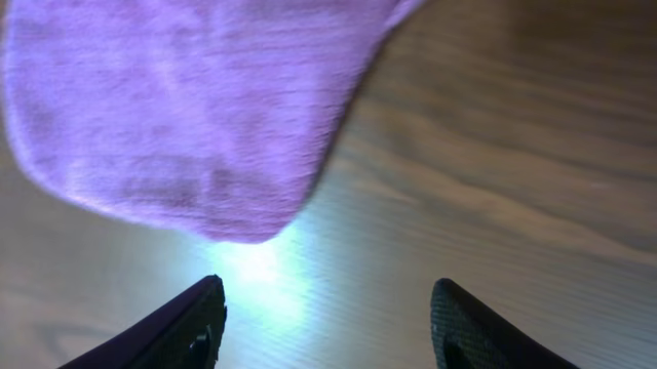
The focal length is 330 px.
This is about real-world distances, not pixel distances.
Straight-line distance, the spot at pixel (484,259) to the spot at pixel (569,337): 0.07 m.
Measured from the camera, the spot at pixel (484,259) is 0.20 m away.
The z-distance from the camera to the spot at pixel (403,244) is 0.21 m.
